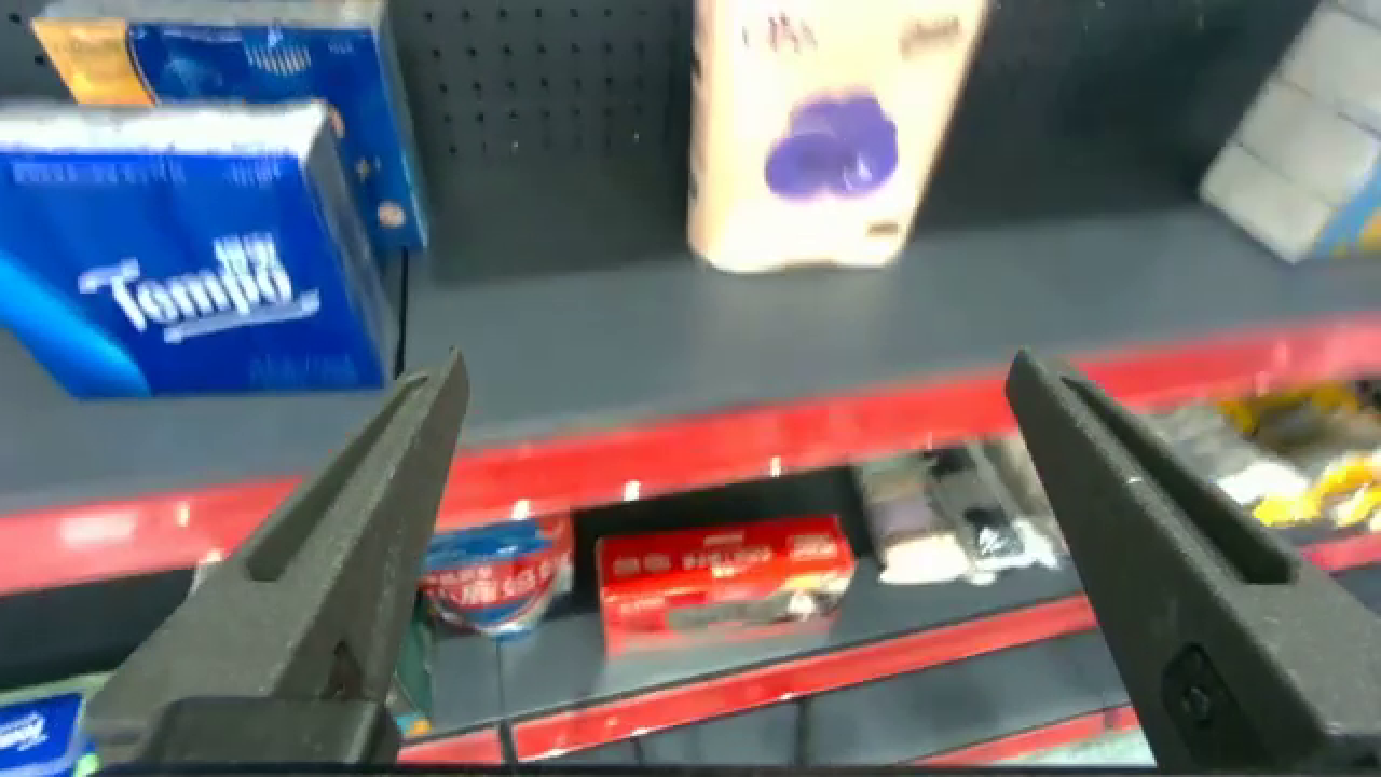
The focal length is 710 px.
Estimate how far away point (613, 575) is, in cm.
64.0
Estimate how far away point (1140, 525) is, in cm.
9.0
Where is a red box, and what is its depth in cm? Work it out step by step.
Pixel: (745, 581)
Edges: (599, 596), (853, 568)
Span in the image = √((853 - 599)² + (596 - 568)²) = 256 px
True span ≈ 23.6 cm
Distance = focal length × true span / span in the image = 710 × 23.6 / 256 = 65.5 cm
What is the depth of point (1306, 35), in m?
0.494
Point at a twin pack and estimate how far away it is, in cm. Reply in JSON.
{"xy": [195, 288], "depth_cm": 32.5}
